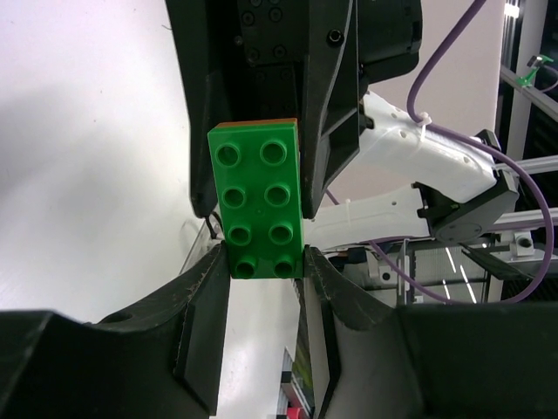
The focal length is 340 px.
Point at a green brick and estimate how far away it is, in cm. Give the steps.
Pixel: (260, 203)
Edges: (251, 121), (264, 278)
Span in pixels = √((264 − 251)² + (278 − 121)²) = 158 px
Physical span ≈ 6.4 cm
Depth = focal length × physical span ÷ span in pixels = 340 × 6.4 ÷ 158 = 13.8 cm
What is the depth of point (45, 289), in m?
0.30
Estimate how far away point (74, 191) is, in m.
0.34
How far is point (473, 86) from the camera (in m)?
0.67
